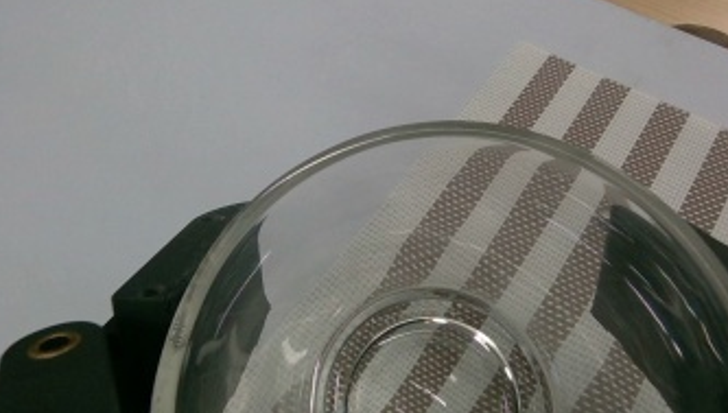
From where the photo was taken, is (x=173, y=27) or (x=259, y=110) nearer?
(x=259, y=110)

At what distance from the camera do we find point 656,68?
17.9 centimetres

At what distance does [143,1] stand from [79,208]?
11.2cm

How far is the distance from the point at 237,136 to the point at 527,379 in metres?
0.135

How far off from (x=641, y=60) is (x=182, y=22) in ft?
0.656

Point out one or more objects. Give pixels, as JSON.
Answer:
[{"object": "glass", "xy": [477, 300]}]

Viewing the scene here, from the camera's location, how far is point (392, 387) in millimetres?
121

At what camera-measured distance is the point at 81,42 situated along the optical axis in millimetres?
223

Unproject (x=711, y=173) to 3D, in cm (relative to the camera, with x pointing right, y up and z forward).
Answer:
(12.0, 1.1, 15.6)

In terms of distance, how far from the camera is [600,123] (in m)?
0.171

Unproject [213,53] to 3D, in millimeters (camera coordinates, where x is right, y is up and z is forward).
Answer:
(-65, 67, 210)

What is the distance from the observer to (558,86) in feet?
0.593

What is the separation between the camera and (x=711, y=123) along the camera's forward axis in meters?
0.165

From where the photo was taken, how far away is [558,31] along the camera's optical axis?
19.4cm

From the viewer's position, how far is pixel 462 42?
197mm

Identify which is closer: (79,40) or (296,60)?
(296,60)

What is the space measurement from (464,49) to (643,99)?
73 millimetres

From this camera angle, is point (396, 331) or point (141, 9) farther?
point (141, 9)
